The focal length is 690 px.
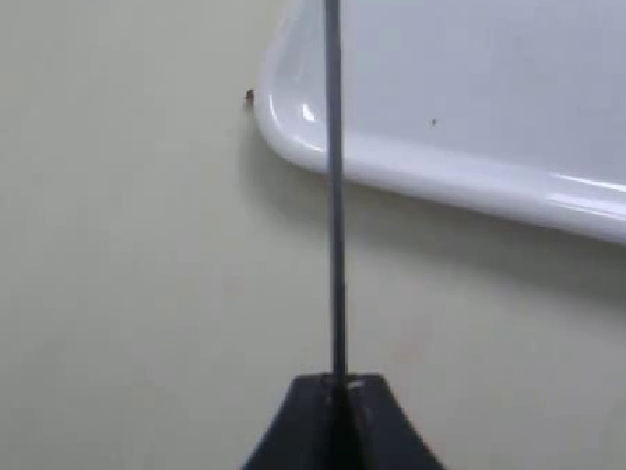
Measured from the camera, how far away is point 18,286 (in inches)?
9.75

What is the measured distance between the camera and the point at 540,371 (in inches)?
6.99

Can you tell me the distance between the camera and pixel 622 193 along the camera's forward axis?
0.602ft

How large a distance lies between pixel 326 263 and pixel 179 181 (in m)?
0.064

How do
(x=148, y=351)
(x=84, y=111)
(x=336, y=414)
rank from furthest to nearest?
(x=84, y=111)
(x=148, y=351)
(x=336, y=414)

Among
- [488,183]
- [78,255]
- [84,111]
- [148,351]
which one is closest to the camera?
[488,183]

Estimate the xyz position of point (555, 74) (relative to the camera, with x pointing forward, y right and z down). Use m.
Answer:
(0.203, 0.072, -0.047)

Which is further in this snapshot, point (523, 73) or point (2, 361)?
point (2, 361)

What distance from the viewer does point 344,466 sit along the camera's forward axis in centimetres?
10.6

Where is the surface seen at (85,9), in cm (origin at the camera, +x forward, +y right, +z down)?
(28.9, -9.3, -9.3)

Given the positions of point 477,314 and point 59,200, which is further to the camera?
point 59,200

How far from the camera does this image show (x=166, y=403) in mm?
212

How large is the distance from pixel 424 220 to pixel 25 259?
144mm

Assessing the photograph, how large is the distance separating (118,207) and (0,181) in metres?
0.057

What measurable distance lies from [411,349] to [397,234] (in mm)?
35

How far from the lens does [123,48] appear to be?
27.2cm

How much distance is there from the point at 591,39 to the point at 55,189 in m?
0.190

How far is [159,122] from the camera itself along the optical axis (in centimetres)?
25.1

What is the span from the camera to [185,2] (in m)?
0.270

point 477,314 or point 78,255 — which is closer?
point 477,314

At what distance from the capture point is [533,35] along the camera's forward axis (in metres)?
0.210

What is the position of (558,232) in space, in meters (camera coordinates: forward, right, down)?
(0.188, 0.067, -0.001)

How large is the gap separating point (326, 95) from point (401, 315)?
0.258 ft
